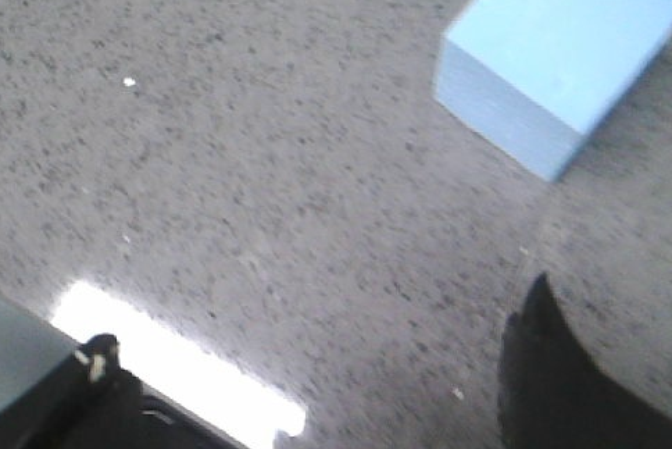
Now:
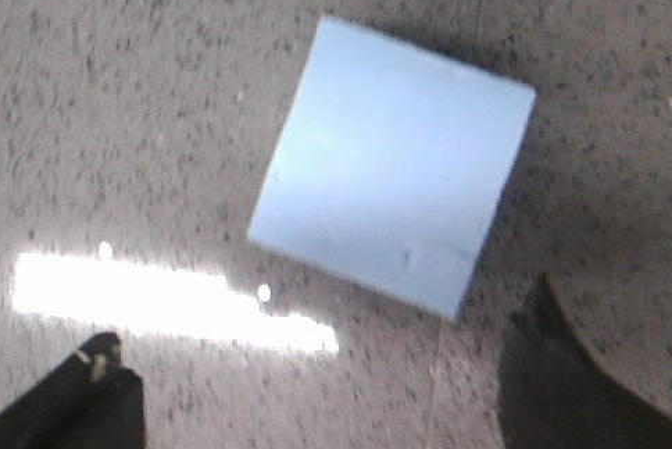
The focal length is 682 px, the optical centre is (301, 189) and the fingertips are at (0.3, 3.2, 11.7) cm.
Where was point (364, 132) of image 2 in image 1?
out of view
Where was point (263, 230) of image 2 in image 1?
[460, 36]
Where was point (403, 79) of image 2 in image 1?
out of view
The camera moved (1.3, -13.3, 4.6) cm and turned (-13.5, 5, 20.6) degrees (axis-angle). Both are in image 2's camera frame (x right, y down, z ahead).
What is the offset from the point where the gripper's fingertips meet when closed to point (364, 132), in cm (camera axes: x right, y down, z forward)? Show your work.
In image 1: out of view, so can't triangulate
Estimated depth ≈ 18.0 cm
Right of the camera = (x - centre x) × depth / focal length = (364 - 301) × 18.0 / 682 = 1.7 cm
Down from the camera = (y - centre y) × depth / focal length = (132 - 189) × 18.0 / 682 = -1.5 cm
From the fingertips = (right, down, depth) - fingertips = (1.7, -1.5, 18.0) - (0.3, 3.2, 11.7) = (1.4, -4.7, 6.3) cm
Between the fingers? no
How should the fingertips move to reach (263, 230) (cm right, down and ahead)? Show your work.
In image 1: (460, 36)
Lens distortion: small
Without the rotation = (460, 36) rotated by (13.5, -5, -20.6) degrees = (312, -180)
Disparity in y = -180 - 230 = -410 px
Pixels from centre = -180 - 189 = -369 px
Depth = (focal length × move down - pixels from centre × move ahead) / disparity = (682 × (-13.3) - (-369) × 4.6) / (-410) = (-9070.6 - (-1697.4)) / (-410) = -7373.2 / (-410) = 18.0 cm
Right of the camera = (x - centre x) × depth / focal length = (263 - 301) × 18.0 / 682 = -1.0 cm
Down from the camera = (y - centre y) × depth / focal length = (230 - 189) × 18.0 / 682 = 1.1 cm
From the fingertips = (right, down, depth) - fingertips = (-1.0, 1.1, 18.0) - (0.3, 3.2, 11.7) = (-1.3, -2.1, 6.3) cm
Between the fingers? no
